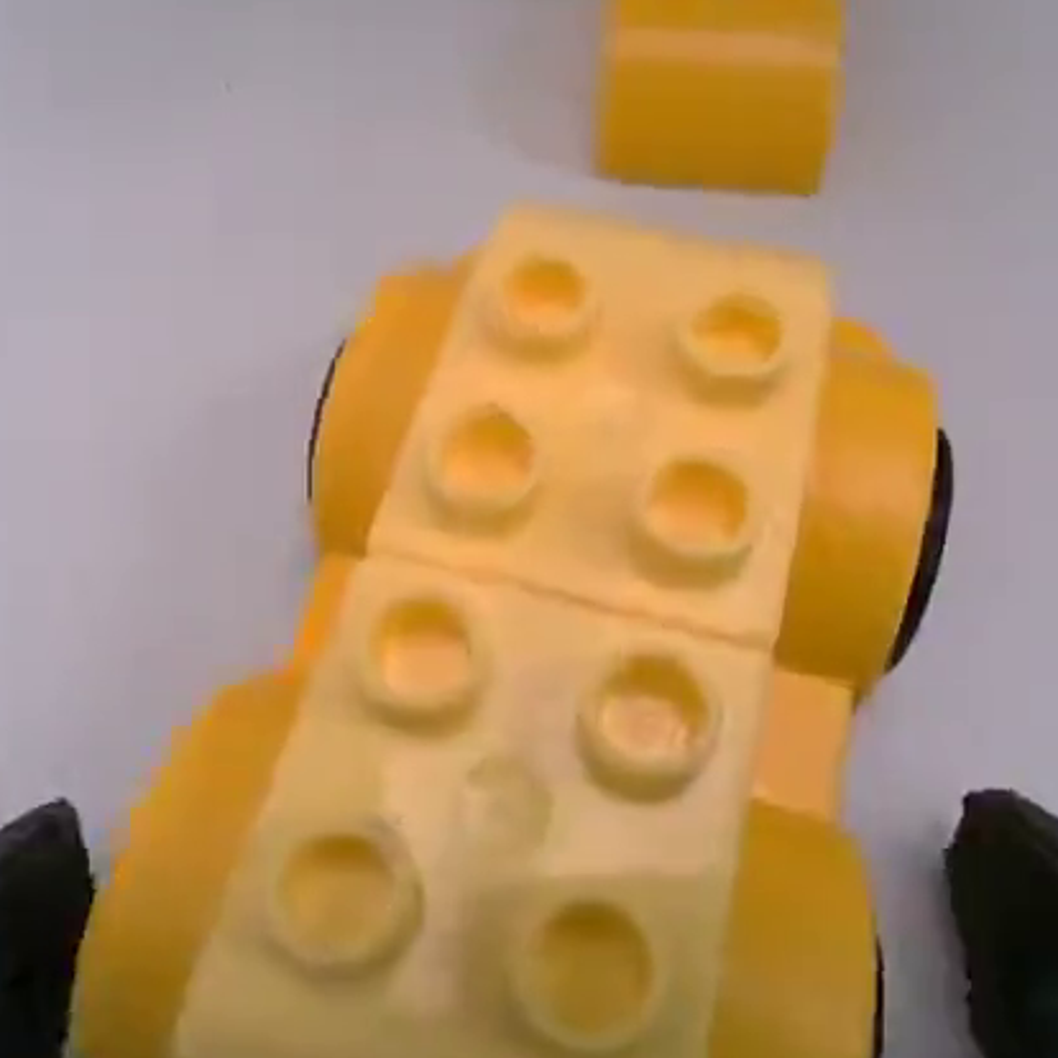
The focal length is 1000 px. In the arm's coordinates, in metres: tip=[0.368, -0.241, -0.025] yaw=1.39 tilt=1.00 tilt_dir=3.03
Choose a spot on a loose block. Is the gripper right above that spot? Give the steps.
Loose block: pixel (719, 111)
Going straight down, the gripper lands at: (525, 852)
Offset right in the image ≈ 0.028 m
Offset up in the image ≈ 0.098 m
Image right, in the arm's axes = (cos(yaw), sin(yaw)) = (cos(1.39), sin(1.39)) = (0.180, 0.984)
Image up, in the arm's axes = (-sin(yaw), cos(yaw)) = (-0.984, 0.180)
Move = offset right * image right + offset up * image up = 0.028 * (0.180, 0.984) + 0.098 * (-0.984, 0.180) = (-0.091, 0.045) m
Target = tip + move = (0.368, -0.241) + (-0.091, 0.045) = (0.277, -0.196) m
Length of the move = sqrt((-0.091)^2 + 0.045^2) = 0.102 m
Lined up (within 0.02 m)? 0.102 >= 0.02, so no
